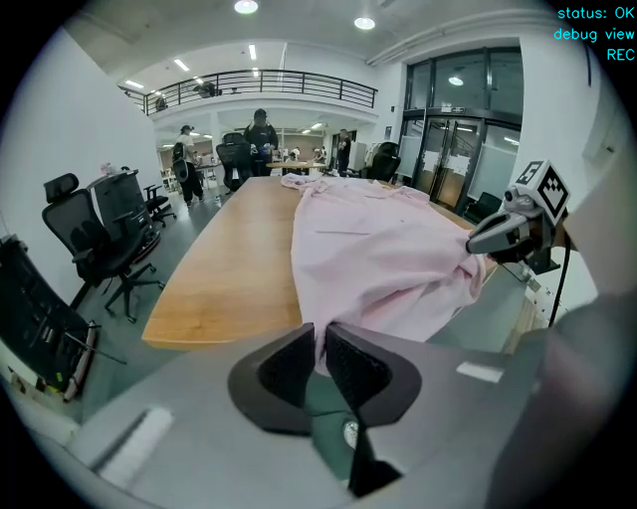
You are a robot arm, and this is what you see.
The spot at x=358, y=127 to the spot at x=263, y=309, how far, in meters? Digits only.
7.69
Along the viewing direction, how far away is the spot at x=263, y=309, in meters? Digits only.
0.16
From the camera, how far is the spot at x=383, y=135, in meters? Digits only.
4.13
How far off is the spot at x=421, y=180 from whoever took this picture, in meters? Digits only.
3.57
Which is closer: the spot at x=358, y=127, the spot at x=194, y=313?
spot at x=194, y=313
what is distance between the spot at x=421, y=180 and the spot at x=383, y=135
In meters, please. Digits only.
2.13
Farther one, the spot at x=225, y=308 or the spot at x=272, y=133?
spot at x=272, y=133
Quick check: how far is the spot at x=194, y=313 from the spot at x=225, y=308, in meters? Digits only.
0.04
